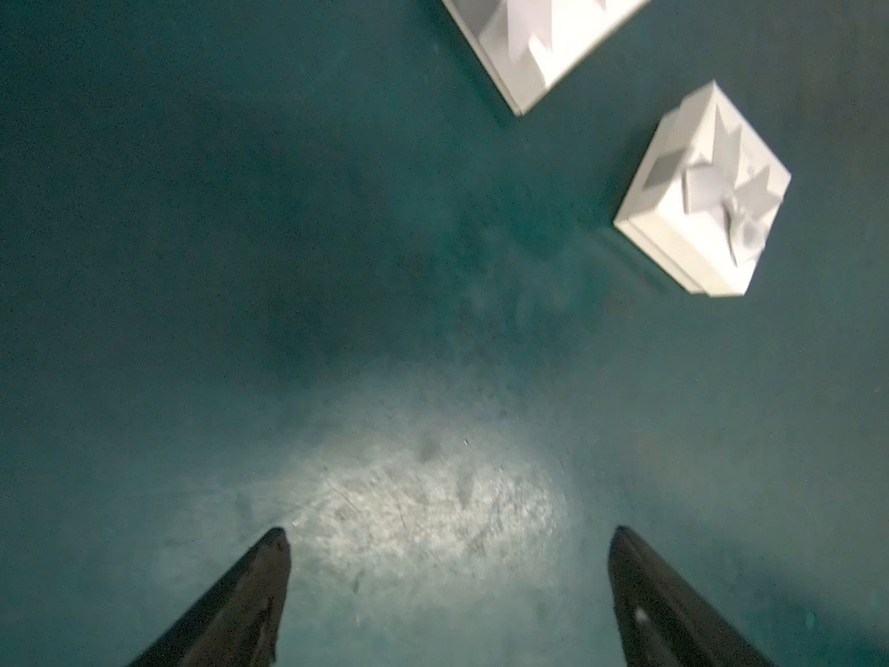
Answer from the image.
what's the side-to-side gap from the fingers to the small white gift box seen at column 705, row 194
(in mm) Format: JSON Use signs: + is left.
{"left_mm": -134}
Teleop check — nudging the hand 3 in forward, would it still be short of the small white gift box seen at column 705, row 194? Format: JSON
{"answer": true}
